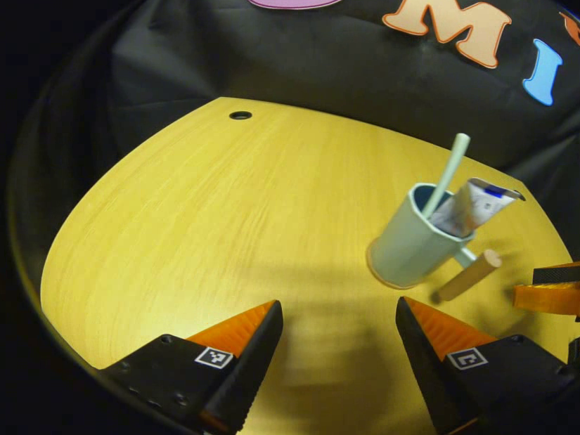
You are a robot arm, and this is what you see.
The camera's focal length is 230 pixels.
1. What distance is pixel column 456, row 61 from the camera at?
Somewhere near 30.9 cm.
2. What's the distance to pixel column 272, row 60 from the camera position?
Pixel column 272, row 60 sits about 43.8 cm away.
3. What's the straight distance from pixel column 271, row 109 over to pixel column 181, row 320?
Roughly 54.7 cm in a straight line.
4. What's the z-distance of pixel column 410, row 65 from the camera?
About 36.6 cm from the camera.
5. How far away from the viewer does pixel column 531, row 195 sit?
I'd estimate 46.1 cm.
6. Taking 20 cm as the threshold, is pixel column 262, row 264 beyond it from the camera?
yes
